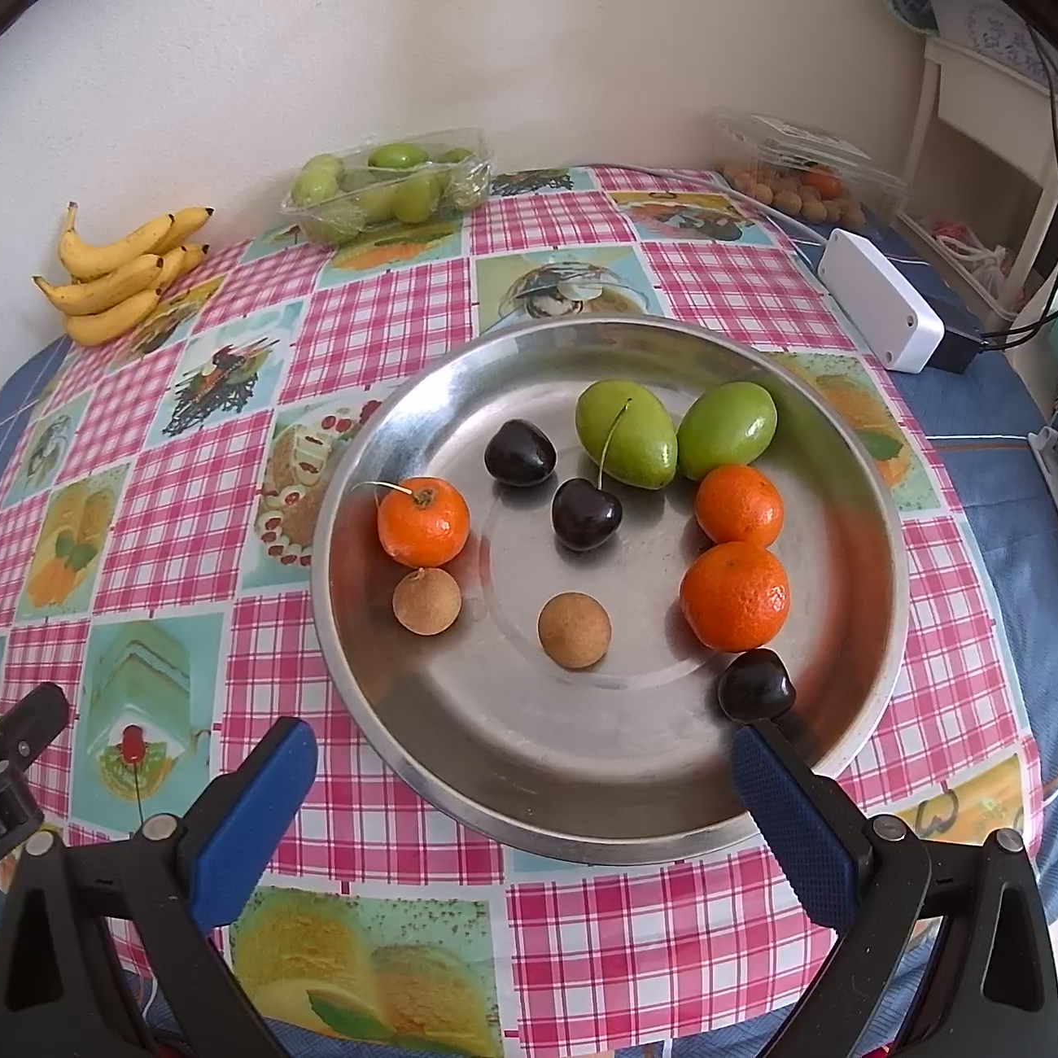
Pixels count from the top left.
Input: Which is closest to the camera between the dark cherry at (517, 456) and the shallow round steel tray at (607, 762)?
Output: The shallow round steel tray
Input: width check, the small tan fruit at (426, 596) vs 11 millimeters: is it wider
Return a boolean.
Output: True
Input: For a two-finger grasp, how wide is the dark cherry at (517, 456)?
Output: 2.9 centimeters
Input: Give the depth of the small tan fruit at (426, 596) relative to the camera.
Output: 18.5 centimeters
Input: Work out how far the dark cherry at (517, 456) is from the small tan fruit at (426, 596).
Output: 7.2 centimeters
